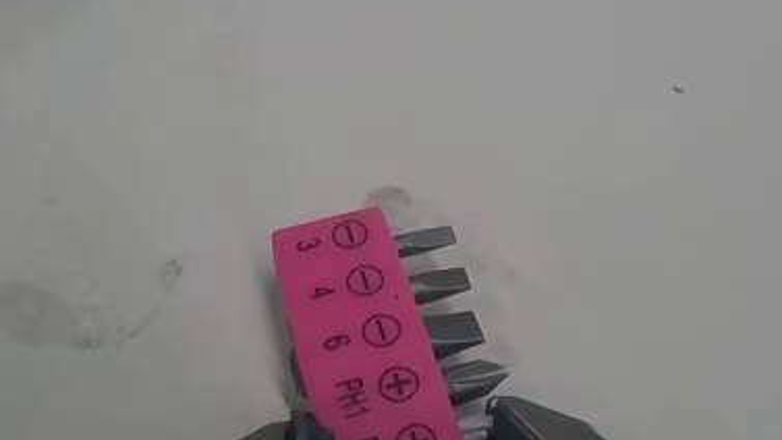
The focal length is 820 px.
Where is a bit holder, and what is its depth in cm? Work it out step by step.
Position in the image: (357, 324)
Edges: (311, 412), (443, 374)
Size in the image = √((443 − 311)² + (412 − 374)²) = 137 px
Actual size ≈ 1.6 cm
Depth = focal length × actual size ÷ size in the image = 820 × 1.6 ÷ 137 = 9.6 cm
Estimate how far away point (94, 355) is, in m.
0.109
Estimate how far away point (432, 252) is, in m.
0.117
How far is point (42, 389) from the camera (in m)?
0.106
